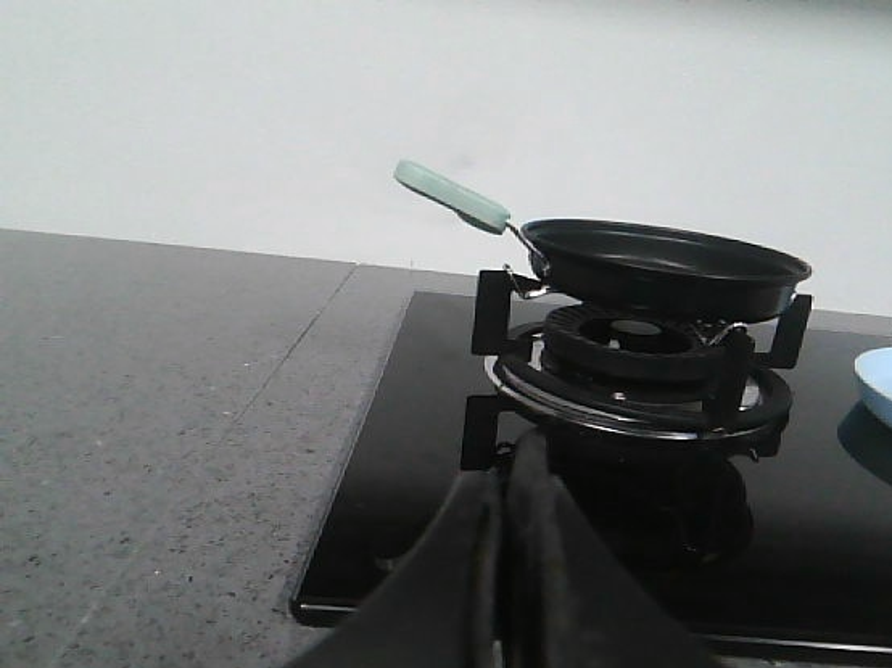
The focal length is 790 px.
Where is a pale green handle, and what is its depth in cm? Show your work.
Position in the image: (453, 193)
Opposite edges: (397, 169), (507, 226)
Apparent size = √((507 - 397)² + (226 - 169)²) = 124 px
Actual size ≈ 6.0 cm
Distance = focal length · actual size / apparent size = 790 · 6.0 / 124 = 38.2 cm
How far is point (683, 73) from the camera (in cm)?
68.2
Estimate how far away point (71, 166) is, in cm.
69.2
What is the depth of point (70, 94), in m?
0.67
